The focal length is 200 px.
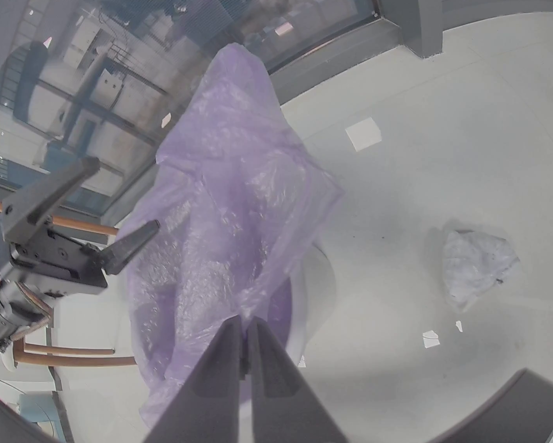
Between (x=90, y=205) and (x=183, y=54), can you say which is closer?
(x=183, y=54)

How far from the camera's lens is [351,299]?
318 millimetres

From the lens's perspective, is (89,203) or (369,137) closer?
(369,137)

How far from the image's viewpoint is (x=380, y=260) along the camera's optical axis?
31.4 cm

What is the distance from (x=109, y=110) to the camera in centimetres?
42.7

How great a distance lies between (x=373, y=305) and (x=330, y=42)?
55.8 centimetres

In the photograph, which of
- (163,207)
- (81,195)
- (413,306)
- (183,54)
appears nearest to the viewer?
(163,207)

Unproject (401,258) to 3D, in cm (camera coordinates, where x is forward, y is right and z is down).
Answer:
(29.9, 20.1, 5.9)

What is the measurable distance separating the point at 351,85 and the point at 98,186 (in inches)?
41.63

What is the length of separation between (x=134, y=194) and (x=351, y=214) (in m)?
0.81

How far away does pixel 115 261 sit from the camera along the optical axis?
15.3 centimetres

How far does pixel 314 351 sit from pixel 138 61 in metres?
0.75

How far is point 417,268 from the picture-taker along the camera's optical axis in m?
0.28

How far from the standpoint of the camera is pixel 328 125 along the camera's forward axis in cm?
40.3

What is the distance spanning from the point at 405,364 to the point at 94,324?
1.33 metres

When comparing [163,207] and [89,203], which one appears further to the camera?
[89,203]

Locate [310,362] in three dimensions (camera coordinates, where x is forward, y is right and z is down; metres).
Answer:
(0.311, 0.065, 0.244)

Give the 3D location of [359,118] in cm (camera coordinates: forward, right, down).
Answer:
(38.0, 17.7, -20.9)

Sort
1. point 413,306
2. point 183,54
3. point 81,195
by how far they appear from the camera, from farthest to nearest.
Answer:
point 81,195, point 183,54, point 413,306

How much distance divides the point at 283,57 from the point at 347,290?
1.820 ft

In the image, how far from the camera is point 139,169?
26.98 inches

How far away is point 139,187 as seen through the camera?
687mm

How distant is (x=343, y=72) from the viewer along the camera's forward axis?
425mm
